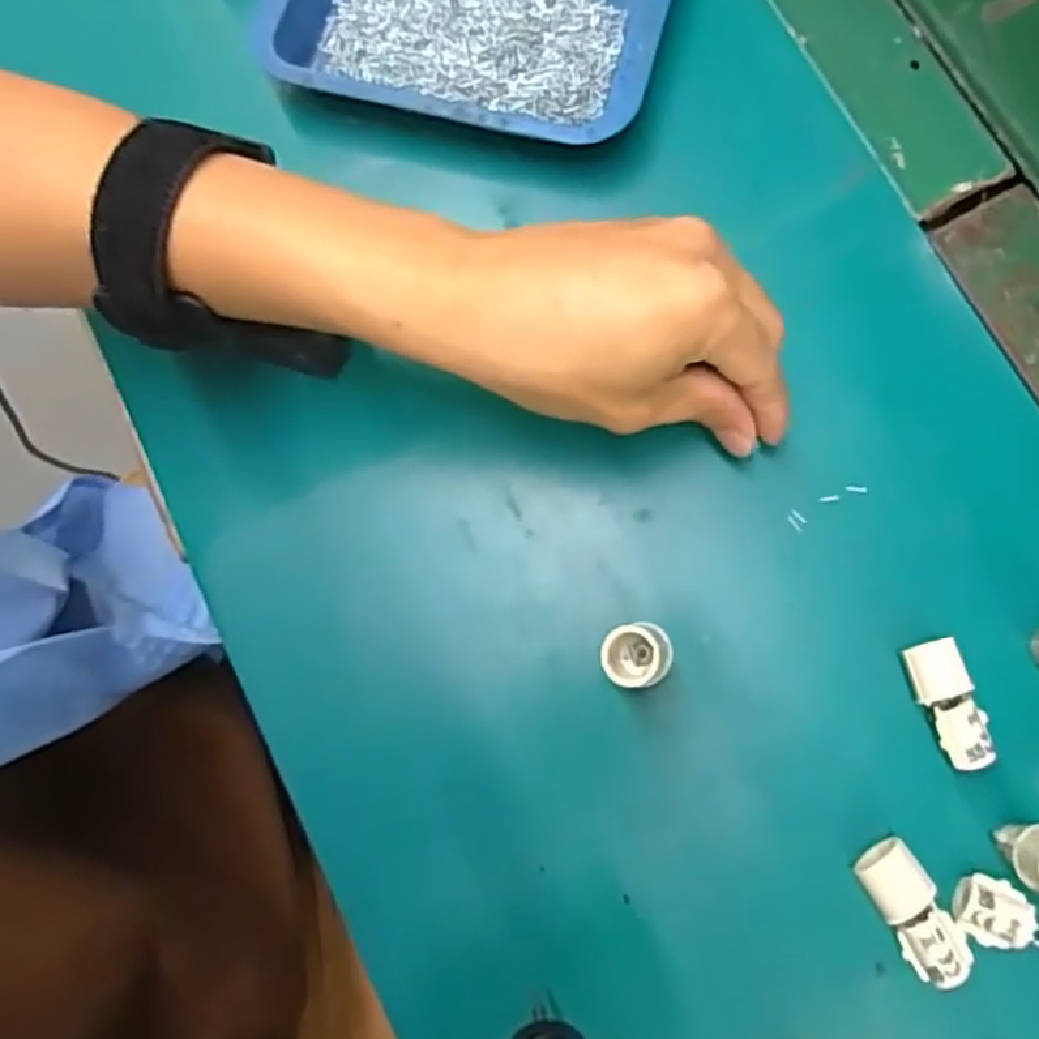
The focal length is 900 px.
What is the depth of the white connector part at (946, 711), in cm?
31.1
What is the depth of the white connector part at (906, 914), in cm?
29.4
